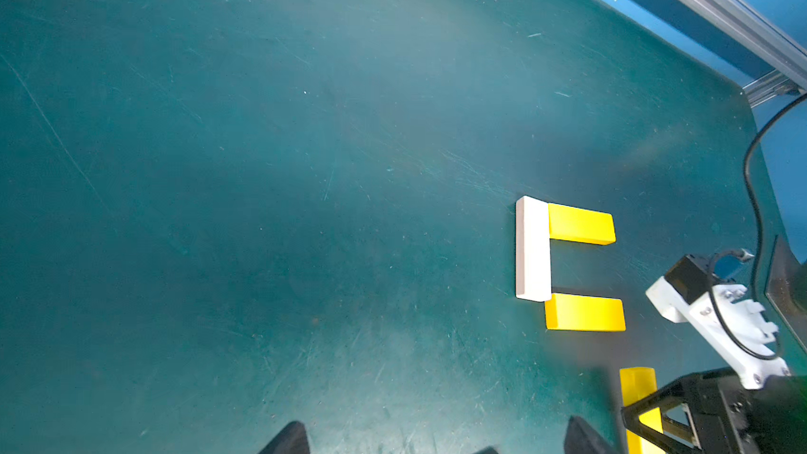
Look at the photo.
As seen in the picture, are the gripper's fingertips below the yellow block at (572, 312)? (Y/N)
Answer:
Y.
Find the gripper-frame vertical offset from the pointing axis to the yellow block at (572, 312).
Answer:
For the arm to point straight at the yellow block at (572, 312), its up/down shift in the gripper's own frame is 0.100 metres down.
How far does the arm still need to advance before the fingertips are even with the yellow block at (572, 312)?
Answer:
0.157 metres ahead.
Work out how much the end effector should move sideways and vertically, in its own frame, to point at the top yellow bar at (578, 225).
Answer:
Shift 0.136 metres to the right and 0.048 metres down.
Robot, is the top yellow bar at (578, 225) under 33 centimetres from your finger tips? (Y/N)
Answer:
Y
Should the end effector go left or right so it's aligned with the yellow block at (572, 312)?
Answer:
Right for the yellow block at (572, 312).
